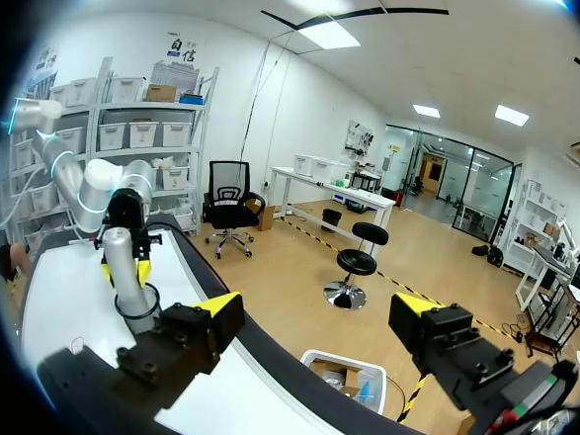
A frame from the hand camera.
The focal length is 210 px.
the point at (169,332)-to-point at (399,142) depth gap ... 4.86 m
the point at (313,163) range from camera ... 2.27 m
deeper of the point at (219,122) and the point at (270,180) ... the point at (270,180)
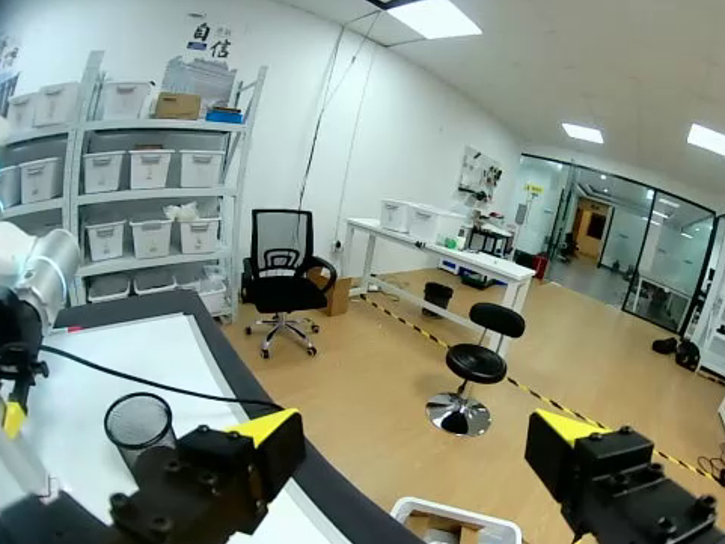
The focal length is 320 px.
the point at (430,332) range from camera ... 2.55 m
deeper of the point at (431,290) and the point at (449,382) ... the point at (431,290)
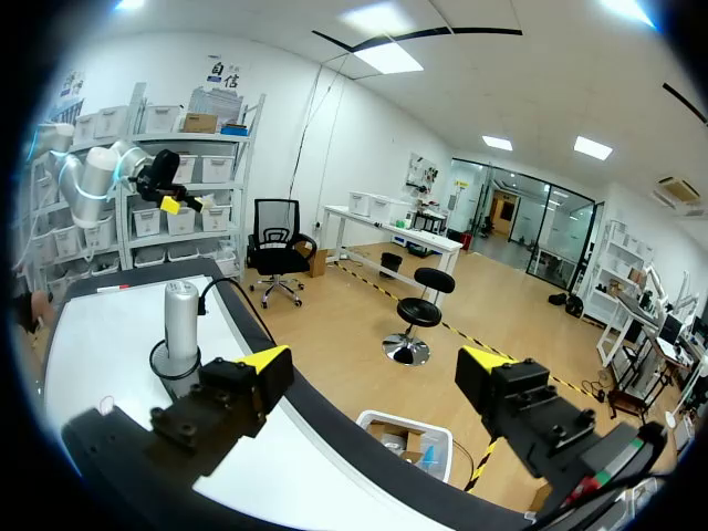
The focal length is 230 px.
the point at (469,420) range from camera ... 1.08 m
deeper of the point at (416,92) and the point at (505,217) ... the point at (505,217)
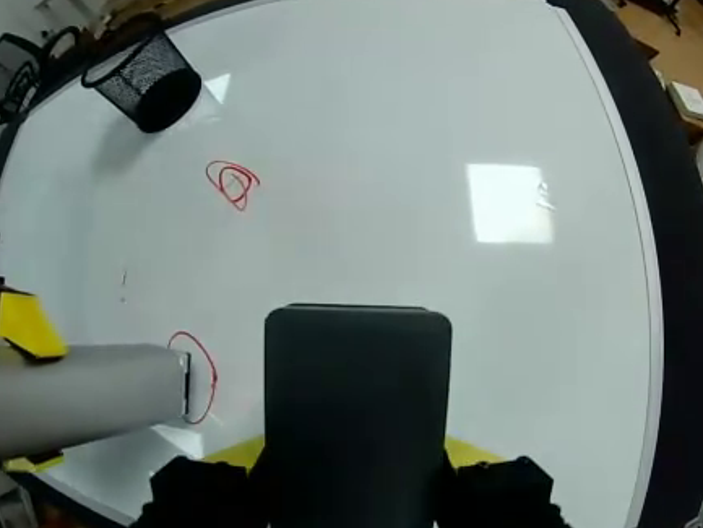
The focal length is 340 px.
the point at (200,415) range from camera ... 0.22 m
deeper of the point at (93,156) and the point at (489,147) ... the point at (93,156)
